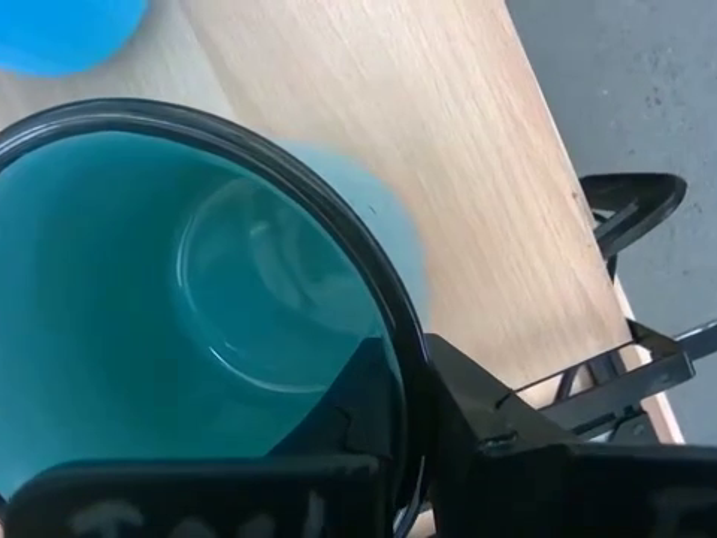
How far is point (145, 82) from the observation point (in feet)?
0.574

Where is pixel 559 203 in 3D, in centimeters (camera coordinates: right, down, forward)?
(7.5, -2.4, 18.4)

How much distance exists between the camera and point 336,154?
0.180 meters

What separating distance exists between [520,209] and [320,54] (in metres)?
0.093

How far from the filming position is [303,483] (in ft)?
0.115

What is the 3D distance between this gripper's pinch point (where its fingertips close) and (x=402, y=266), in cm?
8.2

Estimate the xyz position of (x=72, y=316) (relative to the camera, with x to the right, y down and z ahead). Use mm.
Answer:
(-81, 13, 134)

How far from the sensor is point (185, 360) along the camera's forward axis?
0.160 m

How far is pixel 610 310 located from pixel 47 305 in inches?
7.64

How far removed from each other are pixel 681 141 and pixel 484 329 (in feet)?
3.758

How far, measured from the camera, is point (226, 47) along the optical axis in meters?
0.173

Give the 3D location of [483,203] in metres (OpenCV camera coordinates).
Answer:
(0.047, -0.024, 0.184)

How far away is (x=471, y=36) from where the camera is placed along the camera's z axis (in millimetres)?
173

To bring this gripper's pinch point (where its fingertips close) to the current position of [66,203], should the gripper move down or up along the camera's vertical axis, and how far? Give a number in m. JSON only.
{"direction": "up", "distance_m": 0.035}

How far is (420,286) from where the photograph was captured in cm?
19.0

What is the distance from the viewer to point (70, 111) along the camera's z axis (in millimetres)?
86

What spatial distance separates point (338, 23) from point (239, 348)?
0.120 metres

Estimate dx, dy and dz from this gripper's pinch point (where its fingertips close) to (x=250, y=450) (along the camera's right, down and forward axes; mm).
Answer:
(-40, 35, 35)

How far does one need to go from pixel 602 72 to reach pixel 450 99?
1.063 metres

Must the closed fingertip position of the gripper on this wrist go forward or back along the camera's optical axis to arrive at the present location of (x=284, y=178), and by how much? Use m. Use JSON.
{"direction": "back", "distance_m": 0.027}

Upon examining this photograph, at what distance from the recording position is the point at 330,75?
0.574 ft

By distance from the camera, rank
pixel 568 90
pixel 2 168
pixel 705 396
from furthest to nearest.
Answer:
1. pixel 705 396
2. pixel 568 90
3. pixel 2 168

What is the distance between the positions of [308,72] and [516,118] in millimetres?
77

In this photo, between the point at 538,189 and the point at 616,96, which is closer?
the point at 538,189

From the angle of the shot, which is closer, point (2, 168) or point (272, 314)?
point (2, 168)

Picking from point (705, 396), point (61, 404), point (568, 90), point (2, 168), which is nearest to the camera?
point (2, 168)

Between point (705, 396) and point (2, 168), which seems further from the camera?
point (705, 396)
